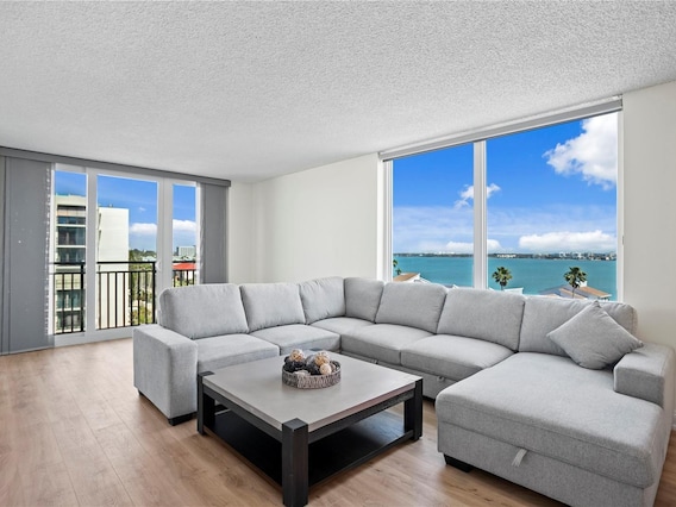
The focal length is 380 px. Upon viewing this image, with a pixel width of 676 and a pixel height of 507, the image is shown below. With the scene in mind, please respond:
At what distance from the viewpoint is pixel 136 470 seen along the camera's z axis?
2.02 m

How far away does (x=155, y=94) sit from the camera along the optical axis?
2852 mm

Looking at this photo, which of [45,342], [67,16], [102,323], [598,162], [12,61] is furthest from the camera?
[102,323]

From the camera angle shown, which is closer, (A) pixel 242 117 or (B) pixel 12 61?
(B) pixel 12 61

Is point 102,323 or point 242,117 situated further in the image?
point 102,323

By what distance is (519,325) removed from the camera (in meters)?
3.00

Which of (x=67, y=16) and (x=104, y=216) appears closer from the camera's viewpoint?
(x=67, y=16)

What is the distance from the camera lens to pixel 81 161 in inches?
188

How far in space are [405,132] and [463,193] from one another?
3.09 feet

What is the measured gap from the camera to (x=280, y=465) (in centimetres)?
200

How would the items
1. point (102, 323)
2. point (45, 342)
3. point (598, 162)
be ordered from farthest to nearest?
point (102, 323) → point (45, 342) → point (598, 162)

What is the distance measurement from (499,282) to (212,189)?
15.0ft

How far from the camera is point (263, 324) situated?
362 cm

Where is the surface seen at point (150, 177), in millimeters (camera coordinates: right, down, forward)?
(-2692, -1087, 5469)

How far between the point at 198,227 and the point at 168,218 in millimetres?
541

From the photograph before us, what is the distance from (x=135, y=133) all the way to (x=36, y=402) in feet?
8.25

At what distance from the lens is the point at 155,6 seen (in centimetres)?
182

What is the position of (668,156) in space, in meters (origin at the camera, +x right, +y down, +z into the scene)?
(2.31, -0.68, 2.62)

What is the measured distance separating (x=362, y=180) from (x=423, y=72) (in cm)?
234

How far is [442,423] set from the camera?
2076 millimetres

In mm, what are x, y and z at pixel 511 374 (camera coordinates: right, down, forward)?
(1045, 728, 2271)

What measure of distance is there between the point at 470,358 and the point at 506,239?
159cm

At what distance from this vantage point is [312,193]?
5.54 m
